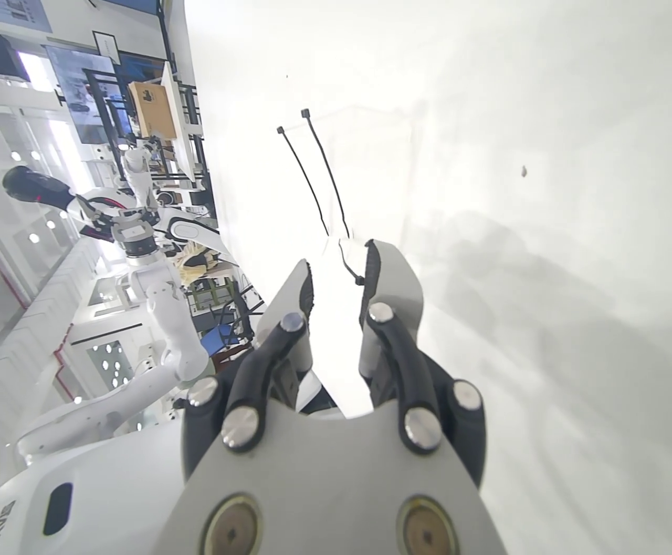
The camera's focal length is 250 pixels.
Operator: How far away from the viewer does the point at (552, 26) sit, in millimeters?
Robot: Roughly 85 millimeters.
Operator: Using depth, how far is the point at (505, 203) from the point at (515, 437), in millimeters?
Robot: Around 123 millimeters, point to point.
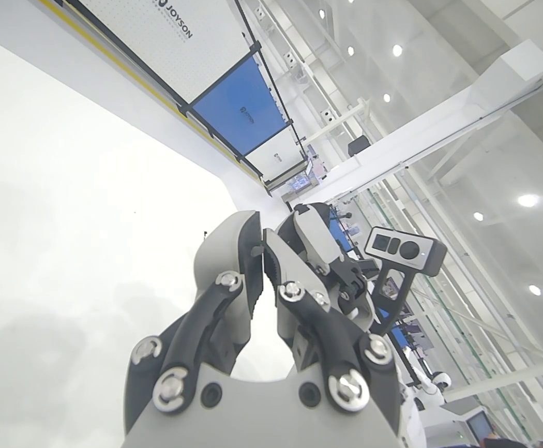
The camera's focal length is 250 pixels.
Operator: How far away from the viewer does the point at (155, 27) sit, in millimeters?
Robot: Roughly 1660 millimeters.
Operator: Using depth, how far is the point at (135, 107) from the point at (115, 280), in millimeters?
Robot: Around 1834 millimeters, point to point.
